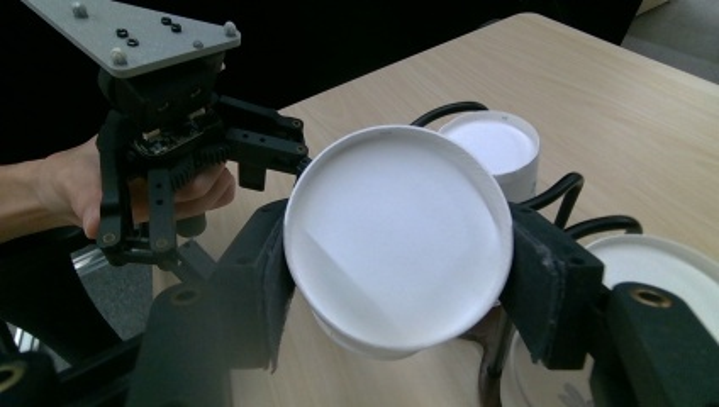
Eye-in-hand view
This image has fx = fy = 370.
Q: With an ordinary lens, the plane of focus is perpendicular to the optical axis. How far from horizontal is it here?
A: 42 deg
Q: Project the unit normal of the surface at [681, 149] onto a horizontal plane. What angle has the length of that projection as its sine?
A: 0 deg
